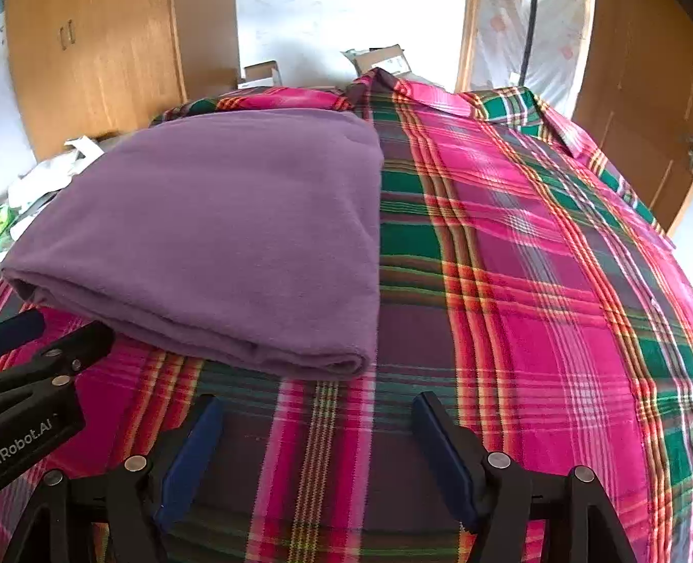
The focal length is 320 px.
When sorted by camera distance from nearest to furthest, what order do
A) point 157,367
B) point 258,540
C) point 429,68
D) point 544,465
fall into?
point 258,540, point 544,465, point 157,367, point 429,68

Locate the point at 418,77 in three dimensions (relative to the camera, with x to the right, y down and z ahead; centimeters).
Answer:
(29.3, -79.8, 102.2)

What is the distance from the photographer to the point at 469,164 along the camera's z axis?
29.0 cm

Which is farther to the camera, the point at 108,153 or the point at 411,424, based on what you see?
the point at 108,153

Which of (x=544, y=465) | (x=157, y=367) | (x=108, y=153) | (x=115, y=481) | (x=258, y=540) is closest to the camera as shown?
(x=115, y=481)

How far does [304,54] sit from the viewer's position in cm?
111.0

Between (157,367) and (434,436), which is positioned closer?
(434,436)

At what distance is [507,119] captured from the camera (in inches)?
16.45

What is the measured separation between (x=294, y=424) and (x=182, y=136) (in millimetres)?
206

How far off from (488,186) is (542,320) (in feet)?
0.50

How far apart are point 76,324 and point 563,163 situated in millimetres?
586

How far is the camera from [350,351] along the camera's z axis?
0.11 m

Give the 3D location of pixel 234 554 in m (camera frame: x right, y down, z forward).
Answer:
(-0.037, 0.094, 0.073)

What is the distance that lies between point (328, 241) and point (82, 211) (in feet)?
0.47

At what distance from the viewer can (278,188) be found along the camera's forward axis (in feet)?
0.52

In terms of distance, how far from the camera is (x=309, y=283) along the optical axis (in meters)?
0.12

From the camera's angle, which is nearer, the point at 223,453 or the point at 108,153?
the point at 223,453

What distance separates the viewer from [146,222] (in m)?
0.13

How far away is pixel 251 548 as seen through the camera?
0.08 meters

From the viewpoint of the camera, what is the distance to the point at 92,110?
0.69m

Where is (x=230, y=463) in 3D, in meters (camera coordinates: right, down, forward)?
(-0.042, 0.067, 0.098)

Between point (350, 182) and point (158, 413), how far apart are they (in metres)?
0.15

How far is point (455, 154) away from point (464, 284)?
19.9 cm
